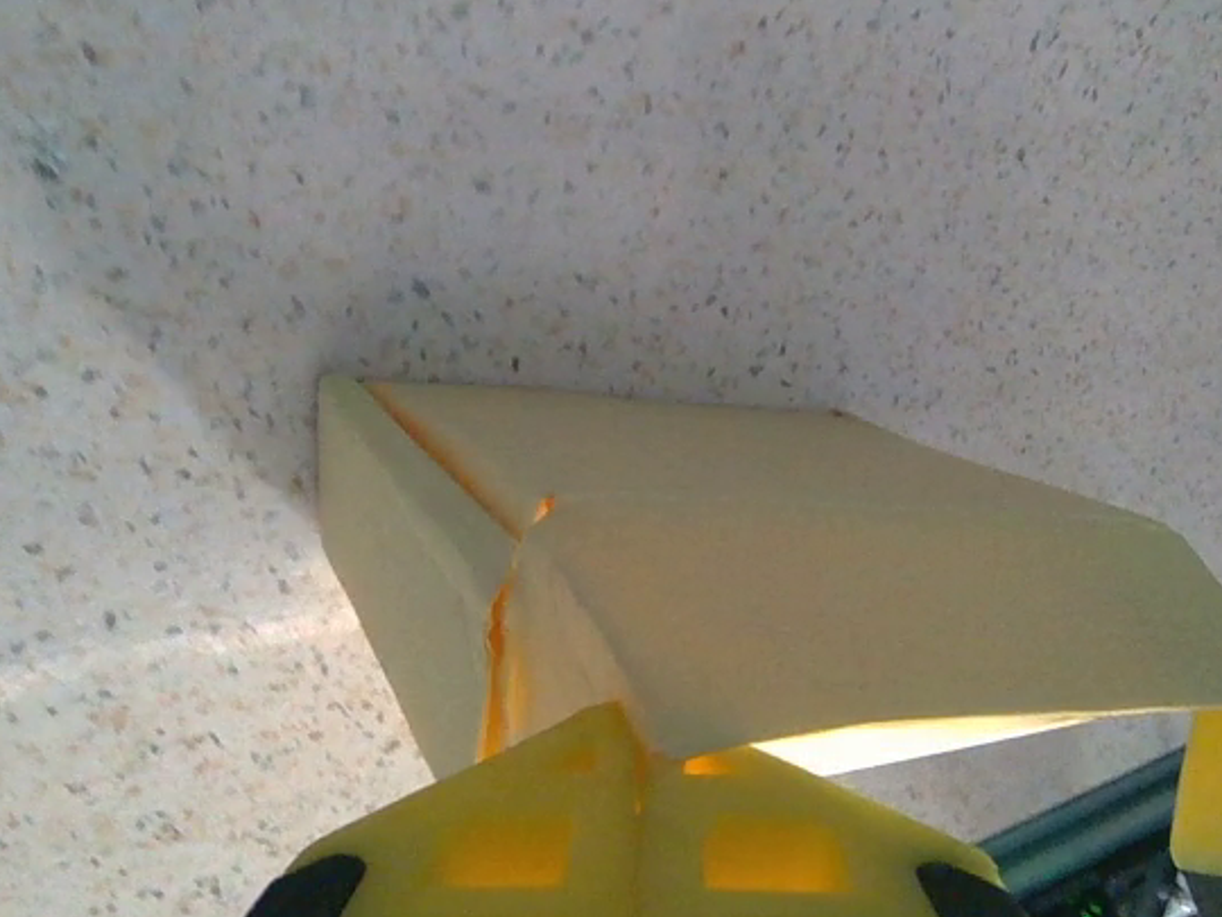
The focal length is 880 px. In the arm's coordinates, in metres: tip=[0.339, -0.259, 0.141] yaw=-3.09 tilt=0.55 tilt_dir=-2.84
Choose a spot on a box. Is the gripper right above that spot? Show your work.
Box: pixel (856, 576)
Where the gripper would land: (554, 663)
Error right in the image ≈ 0.040 m
Error up in the image ≈ 0.006 m
Image right, in the arm's axes = (cos(yaw), sin(yaw)) = (cos(-3.09), sin(-3.09)) = (-0.999, -0.052)
Image up, in the arm's axes = (-sin(yaw), cos(yaw)) = (0.052, -0.999)
Move = error right · image right + error up · image up = 0.040 · (-0.999, -0.052) + 0.006 · (0.052, -0.999) = (-0.040, -0.008) m
Goal = tip + move = (0.339, -0.259) + (-0.040, -0.008) = (0.299, -0.267) m
Length of the move = √((-0.040)² + (-0.008)²) = 0.041 m
Lined up (within 0.02 m)? 0.041 ≥ 0.02, so no
